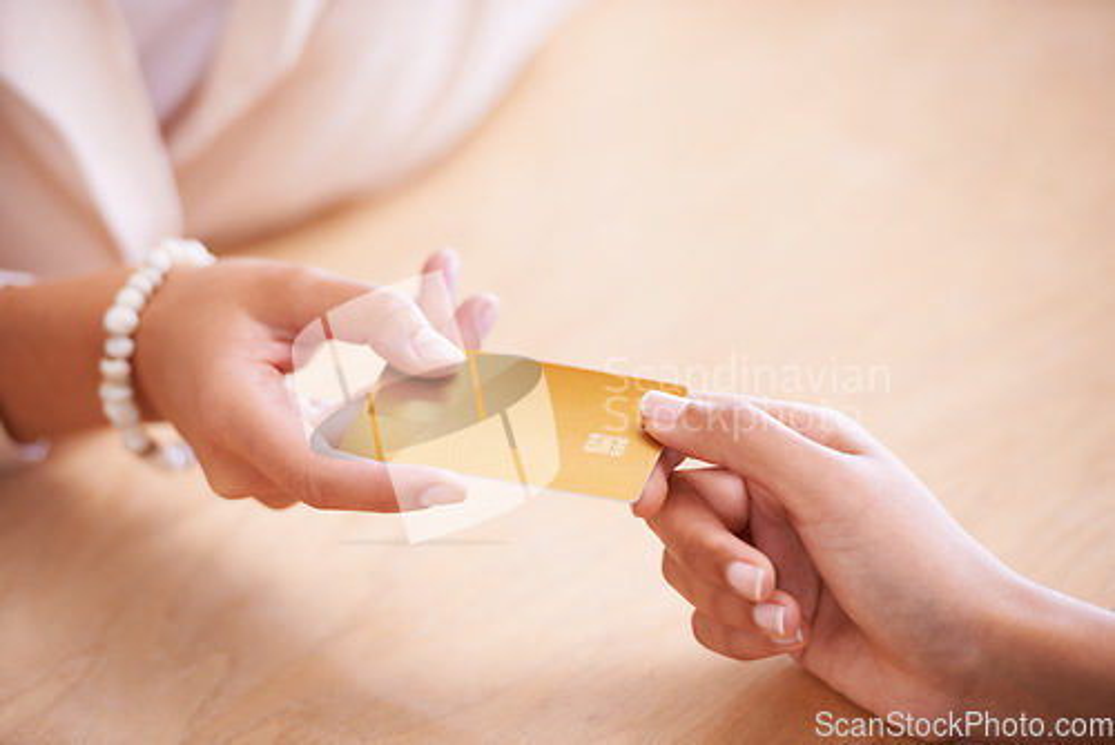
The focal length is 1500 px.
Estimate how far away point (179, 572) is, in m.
0.425
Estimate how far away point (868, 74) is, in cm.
62.2
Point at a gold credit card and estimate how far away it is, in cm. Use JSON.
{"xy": [516, 427], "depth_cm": 38.2}
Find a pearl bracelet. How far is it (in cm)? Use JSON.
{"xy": [128, 344], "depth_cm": 42.3}
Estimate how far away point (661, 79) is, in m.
0.630
